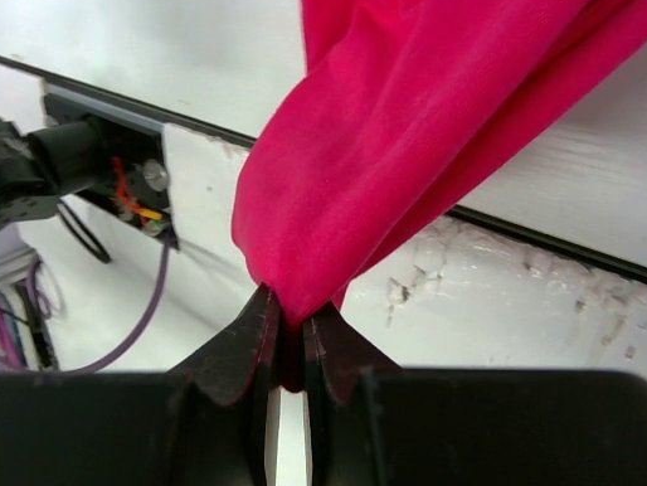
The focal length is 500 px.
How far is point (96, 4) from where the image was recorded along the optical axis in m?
0.38

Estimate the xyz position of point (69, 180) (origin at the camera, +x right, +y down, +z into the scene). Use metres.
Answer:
(-0.221, -0.054, 0.416)

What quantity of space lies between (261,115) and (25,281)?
0.59m

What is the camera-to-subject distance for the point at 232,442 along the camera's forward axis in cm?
5.6

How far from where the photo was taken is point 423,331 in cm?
31.6

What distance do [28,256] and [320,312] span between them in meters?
0.73

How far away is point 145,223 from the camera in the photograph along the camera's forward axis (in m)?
0.44

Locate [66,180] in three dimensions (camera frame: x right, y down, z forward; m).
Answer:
(-0.223, -0.054, 0.413)

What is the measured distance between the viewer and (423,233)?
0.941 feet

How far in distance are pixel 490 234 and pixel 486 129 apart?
0.09m

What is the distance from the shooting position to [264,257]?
0.15m

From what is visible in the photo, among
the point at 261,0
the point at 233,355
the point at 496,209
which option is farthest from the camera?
the point at 261,0

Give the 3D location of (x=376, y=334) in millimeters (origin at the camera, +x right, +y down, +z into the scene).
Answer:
(36, 61, 342)

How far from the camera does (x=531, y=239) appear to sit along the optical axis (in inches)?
9.98

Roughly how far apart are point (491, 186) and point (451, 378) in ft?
0.76

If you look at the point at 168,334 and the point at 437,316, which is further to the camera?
the point at 168,334

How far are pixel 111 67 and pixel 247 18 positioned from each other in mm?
172

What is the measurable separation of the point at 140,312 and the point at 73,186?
0.20 meters

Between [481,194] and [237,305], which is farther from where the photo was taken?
[237,305]

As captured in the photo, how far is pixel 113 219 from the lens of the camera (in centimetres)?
51.5

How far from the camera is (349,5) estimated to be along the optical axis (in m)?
0.24

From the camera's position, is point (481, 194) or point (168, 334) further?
point (168, 334)

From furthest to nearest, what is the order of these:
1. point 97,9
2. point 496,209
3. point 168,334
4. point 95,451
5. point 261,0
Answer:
point 168,334
point 97,9
point 261,0
point 496,209
point 95,451
